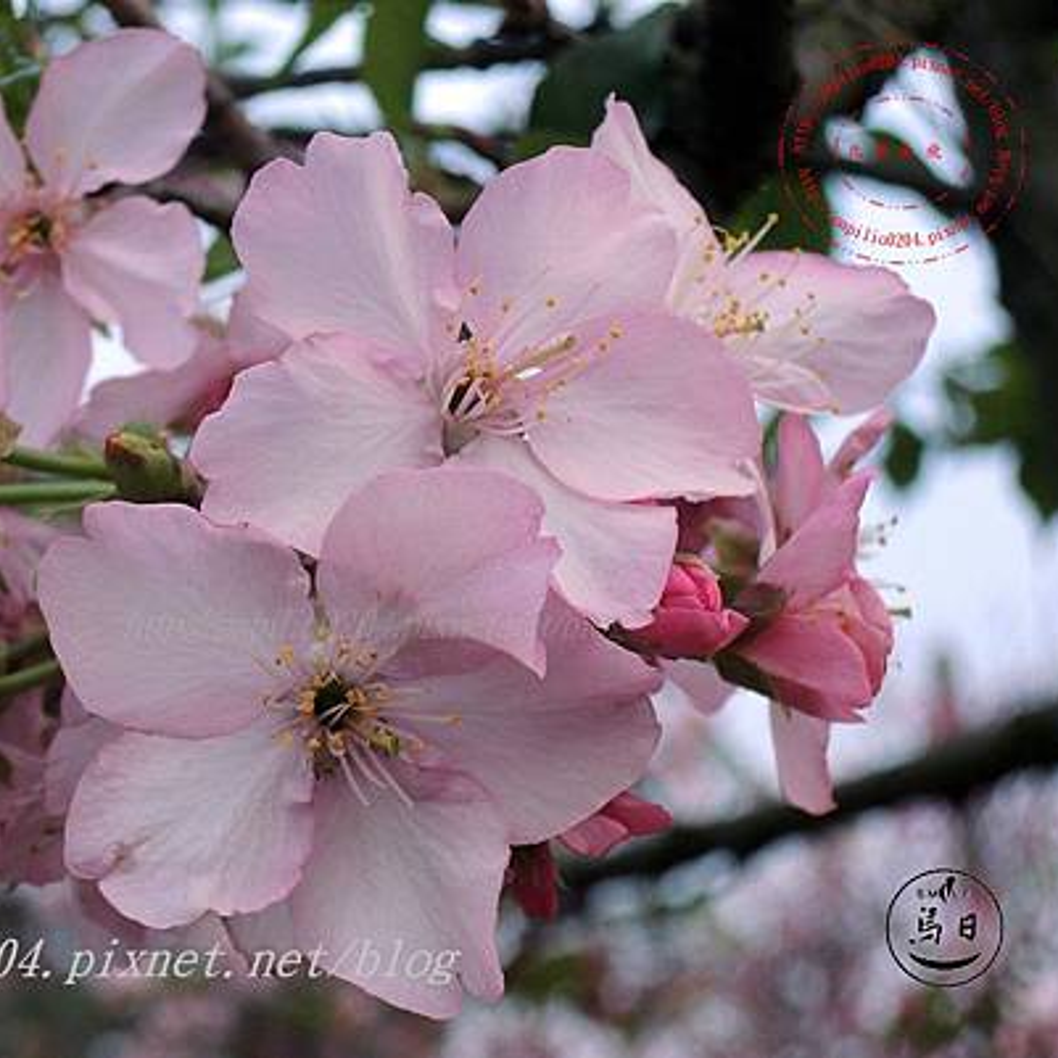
line length the pink cherry blossom at <336, 716> to the cherry blossom petal at <172, 618>: 0.013 m
the pink cherry blossom at <336, 716> real width: 0.035 m
estimated width of the cherry blossom petal at <172, 618>: 0.016 m
